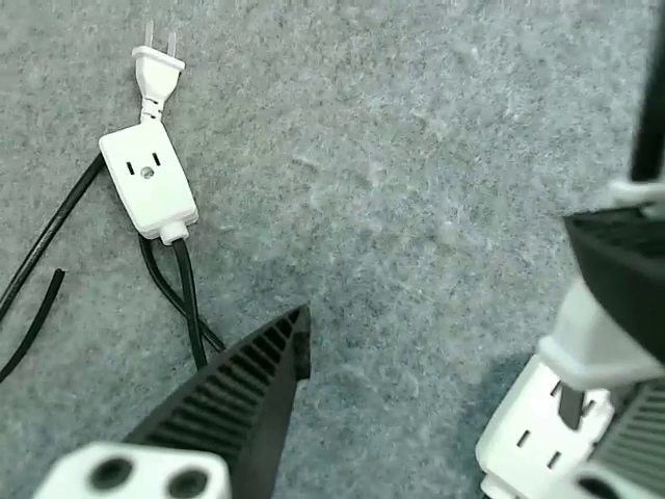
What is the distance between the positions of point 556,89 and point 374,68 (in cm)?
8.1

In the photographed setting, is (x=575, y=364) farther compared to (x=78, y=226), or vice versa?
(x=78, y=226)

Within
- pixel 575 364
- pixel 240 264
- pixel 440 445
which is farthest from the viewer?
pixel 240 264

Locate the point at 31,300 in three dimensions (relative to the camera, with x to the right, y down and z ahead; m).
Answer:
(-0.147, 0.025, 0.232)

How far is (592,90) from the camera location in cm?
20.4

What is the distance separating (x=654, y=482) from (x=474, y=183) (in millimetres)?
149

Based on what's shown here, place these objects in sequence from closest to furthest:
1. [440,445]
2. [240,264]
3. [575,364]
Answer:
[575,364], [440,445], [240,264]

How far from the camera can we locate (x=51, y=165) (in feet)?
0.805

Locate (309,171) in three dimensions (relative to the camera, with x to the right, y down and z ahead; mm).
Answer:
(-10, -37, 219)

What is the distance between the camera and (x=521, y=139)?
0.674 feet

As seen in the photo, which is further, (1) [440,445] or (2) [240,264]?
(2) [240,264]

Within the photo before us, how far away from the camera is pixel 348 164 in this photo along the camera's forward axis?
0.216 metres

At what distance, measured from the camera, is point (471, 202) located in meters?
0.204

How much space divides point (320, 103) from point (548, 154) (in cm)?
10.5

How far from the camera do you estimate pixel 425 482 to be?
186 mm

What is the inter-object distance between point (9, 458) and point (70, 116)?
0.561 feet

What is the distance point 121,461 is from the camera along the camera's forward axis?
7.5cm

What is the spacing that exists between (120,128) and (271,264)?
110 mm

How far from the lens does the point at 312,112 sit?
8.83 inches

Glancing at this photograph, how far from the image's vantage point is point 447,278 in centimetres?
19.9

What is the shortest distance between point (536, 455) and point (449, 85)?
156mm

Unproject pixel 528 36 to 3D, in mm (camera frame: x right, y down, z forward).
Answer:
(90, -97, 214)
